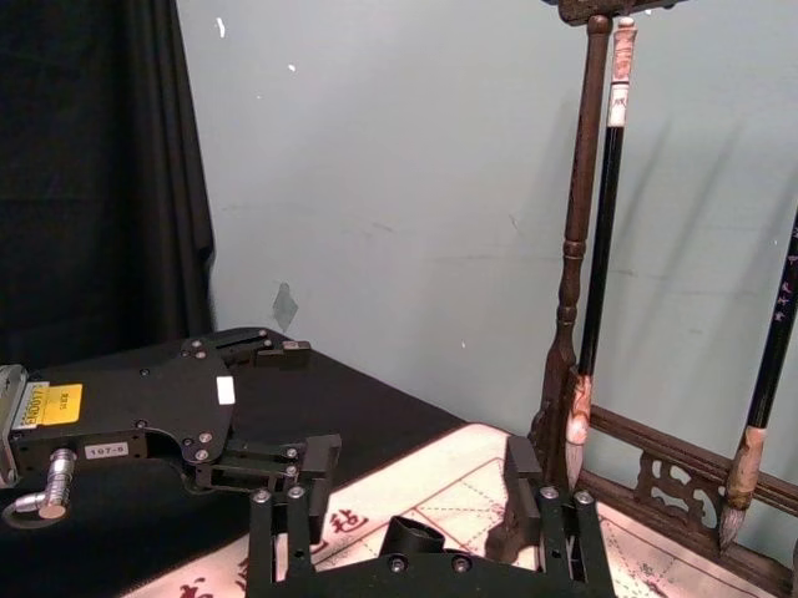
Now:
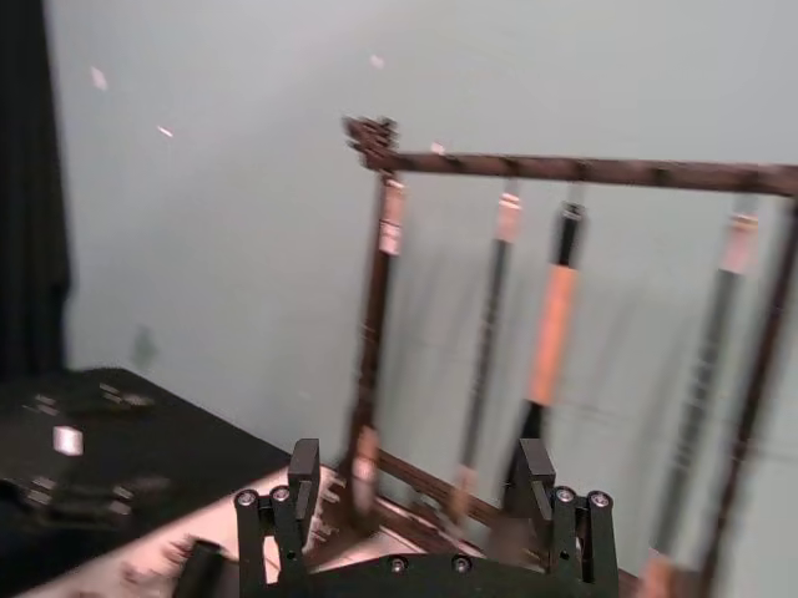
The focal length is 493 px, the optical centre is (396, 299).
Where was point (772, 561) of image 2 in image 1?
out of view
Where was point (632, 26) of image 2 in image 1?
out of view
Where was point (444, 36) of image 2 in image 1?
out of view
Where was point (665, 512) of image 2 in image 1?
out of view
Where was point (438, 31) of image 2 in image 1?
out of view
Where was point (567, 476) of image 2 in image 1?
hidden
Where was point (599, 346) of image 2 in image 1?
out of view
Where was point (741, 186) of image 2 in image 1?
out of view
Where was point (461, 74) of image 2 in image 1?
out of view
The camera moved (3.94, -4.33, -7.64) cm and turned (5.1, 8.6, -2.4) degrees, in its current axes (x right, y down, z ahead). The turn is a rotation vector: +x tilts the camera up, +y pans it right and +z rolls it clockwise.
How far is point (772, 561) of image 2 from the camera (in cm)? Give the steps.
Match in image 1: out of view, so can't triangulate
Depth by eye ≈ 33.9 cm
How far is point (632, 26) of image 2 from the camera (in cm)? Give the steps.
Match in image 1: out of view, so can't triangulate
Depth by eye ≈ 37.3 cm
